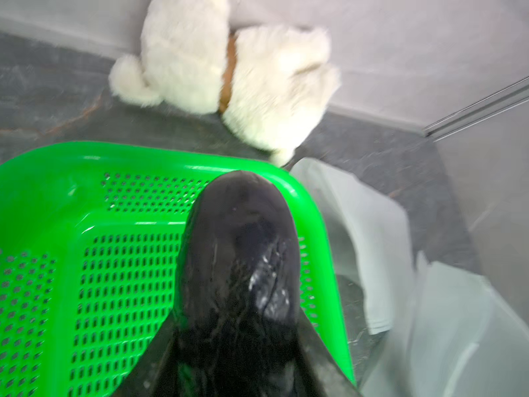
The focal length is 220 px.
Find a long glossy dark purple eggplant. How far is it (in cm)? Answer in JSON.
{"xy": [237, 292], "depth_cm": 6.7}
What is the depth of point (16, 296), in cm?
15.2
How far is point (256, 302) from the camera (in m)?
0.068
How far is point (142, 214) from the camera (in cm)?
23.8
